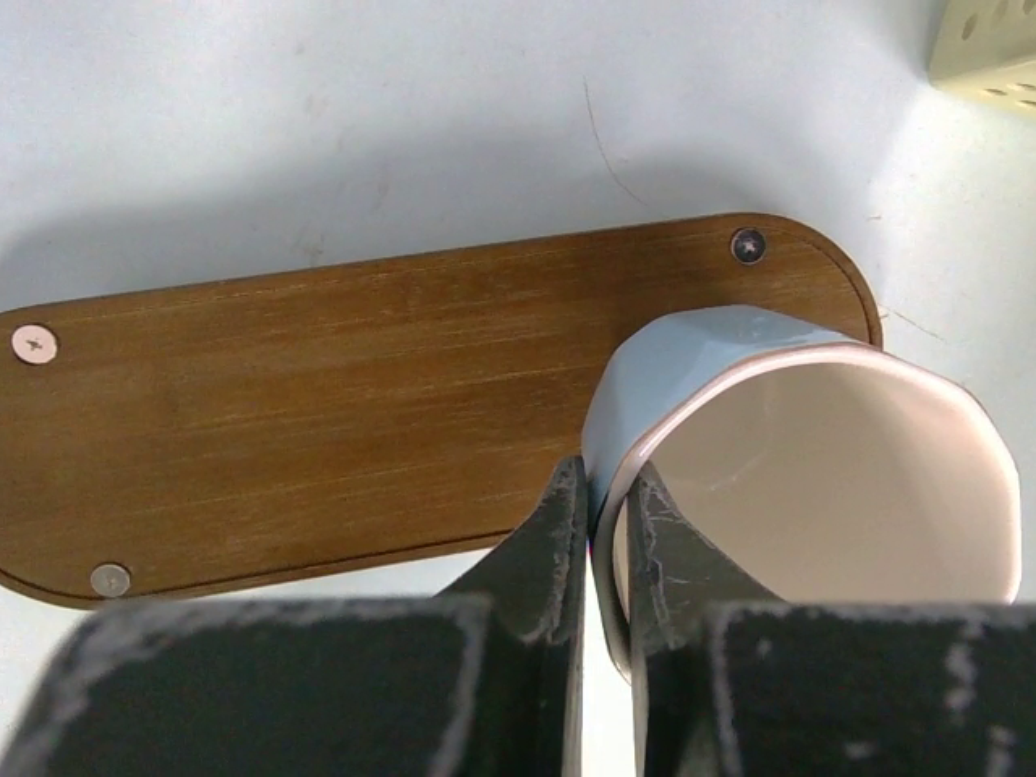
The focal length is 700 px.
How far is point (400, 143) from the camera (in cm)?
22.8
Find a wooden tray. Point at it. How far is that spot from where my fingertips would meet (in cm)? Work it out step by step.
Where the fingertips would meet: at (615, 479), depth ≈ 14.9 cm
Wooden tray: at (292, 424), depth ≈ 22.0 cm
Ahead = object depth − fingertip depth = 22.0 − 14.9 = 7.1 cm
Right of the fingertips ≈ -10.3 cm
Down from the fingertips ≈ -0.8 cm
Total distance = √(ahead² + right² + down²) = √(7.1² + (-10.3)² + (-0.8)²) = 12.5 cm
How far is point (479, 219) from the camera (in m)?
0.238
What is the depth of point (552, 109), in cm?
23.2
